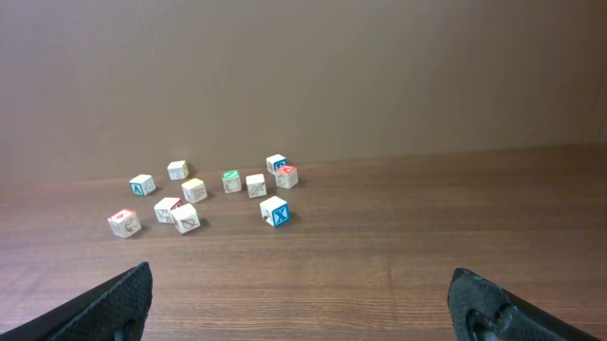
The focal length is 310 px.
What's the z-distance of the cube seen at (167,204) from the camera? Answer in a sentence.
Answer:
Along the camera's viewing axis, the cube seen at (167,204) is 0.487 m out.
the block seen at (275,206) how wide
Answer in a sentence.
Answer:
Edge to edge, the block seen at (275,206) spans 0.042 m.
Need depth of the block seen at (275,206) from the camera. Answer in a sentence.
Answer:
From the viewpoint of this photo, the block seen at (275,206) is 0.446 m away.
